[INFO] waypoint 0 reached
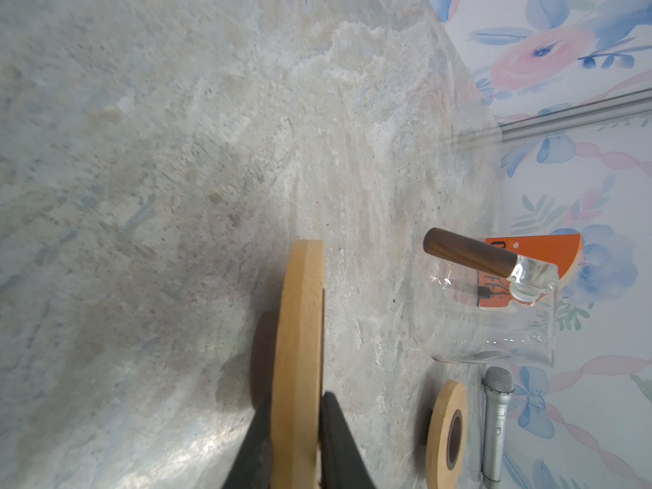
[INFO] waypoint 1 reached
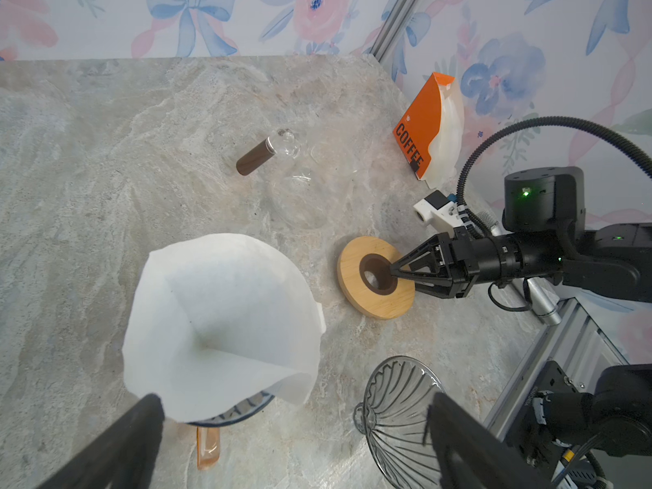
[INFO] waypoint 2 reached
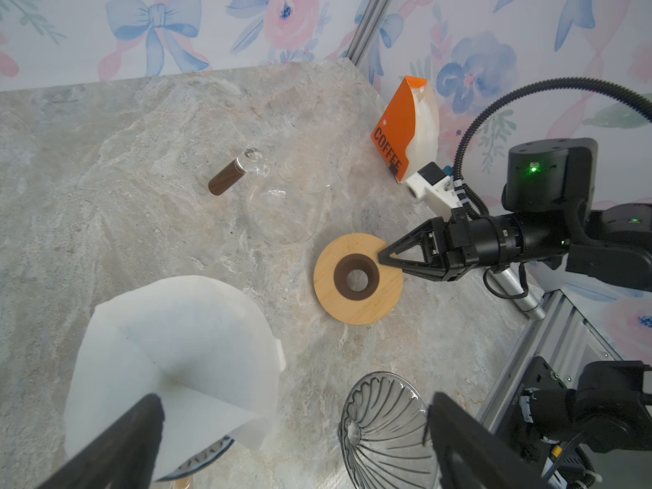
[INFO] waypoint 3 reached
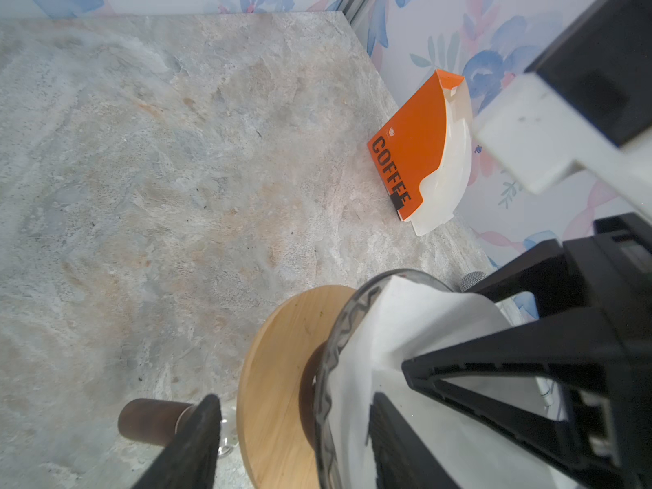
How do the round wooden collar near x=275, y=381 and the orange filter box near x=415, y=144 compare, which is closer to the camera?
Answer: the round wooden collar
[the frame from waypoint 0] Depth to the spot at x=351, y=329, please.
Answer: 21.1 cm
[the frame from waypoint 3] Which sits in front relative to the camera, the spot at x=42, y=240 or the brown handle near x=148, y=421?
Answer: the brown handle near x=148, y=421
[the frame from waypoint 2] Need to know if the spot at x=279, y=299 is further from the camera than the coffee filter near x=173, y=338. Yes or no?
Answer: yes
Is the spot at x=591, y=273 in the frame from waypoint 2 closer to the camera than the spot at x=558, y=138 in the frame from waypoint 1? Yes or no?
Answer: yes
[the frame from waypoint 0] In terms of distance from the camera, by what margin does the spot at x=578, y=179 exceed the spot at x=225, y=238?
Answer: 52.0 cm
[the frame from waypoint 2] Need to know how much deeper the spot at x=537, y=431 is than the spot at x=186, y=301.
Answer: 27.7 cm
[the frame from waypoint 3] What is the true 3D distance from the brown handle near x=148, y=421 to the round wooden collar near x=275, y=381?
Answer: 8.3 cm
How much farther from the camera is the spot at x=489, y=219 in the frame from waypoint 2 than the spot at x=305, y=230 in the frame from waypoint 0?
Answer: 18.4 cm
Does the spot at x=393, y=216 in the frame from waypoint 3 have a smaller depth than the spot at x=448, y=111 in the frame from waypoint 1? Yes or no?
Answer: yes
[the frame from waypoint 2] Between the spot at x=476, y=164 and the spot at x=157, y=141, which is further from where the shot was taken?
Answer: the spot at x=476, y=164
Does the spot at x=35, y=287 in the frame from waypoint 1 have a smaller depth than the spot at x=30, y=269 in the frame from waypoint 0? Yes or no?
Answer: no
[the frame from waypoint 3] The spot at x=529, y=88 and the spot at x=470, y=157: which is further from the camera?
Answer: the spot at x=470, y=157
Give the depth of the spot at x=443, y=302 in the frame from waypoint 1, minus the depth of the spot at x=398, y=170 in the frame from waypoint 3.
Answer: 7.5 cm
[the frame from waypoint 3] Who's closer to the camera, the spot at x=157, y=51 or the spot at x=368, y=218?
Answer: the spot at x=157, y=51
